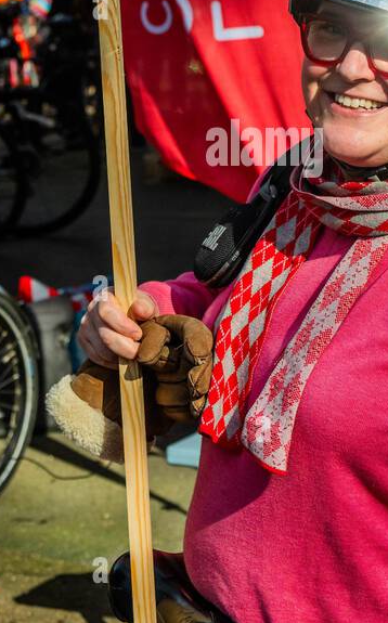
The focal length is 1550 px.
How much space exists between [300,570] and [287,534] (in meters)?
0.05

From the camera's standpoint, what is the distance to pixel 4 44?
405 inches

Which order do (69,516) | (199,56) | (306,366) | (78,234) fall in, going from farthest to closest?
1. (78,234)
2. (69,516)
3. (199,56)
4. (306,366)

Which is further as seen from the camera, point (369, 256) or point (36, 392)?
point (36, 392)

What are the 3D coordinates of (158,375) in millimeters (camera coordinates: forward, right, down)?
(2216, -50, 90)

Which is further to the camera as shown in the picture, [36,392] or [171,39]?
[36,392]

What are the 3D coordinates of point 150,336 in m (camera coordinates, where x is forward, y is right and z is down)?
(2.14, -0.06, 0.03)

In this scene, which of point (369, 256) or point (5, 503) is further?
point (5, 503)

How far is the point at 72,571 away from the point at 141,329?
8.89 feet

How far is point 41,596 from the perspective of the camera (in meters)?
4.58

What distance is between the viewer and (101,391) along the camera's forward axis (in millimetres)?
2249

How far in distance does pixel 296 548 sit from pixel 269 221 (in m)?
0.45

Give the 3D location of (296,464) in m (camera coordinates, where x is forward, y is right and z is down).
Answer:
(1.95, 0.13, 0.19)

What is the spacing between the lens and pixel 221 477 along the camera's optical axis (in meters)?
2.10

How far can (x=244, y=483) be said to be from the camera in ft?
6.74

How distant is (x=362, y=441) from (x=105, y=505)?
3405mm

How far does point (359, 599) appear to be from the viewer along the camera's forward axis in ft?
6.42

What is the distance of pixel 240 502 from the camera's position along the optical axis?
2056mm

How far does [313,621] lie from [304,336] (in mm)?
365

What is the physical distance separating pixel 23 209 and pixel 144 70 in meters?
4.90

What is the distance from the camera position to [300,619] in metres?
2.00

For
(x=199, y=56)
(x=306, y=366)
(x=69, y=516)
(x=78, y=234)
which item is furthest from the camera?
(x=78, y=234)

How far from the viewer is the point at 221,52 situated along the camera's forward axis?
415 cm
